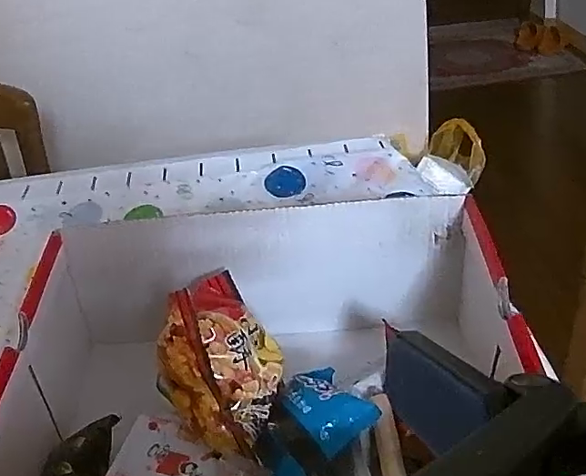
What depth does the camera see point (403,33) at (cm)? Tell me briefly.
I'd estimate 136 centimeters.
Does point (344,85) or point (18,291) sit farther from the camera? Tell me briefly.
Looks like point (344,85).
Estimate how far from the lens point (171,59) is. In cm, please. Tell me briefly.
131 centimeters from the camera.
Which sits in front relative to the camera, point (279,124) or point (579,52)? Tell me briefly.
Looks like point (279,124).
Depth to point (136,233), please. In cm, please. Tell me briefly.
Estimated at 44 centimeters.
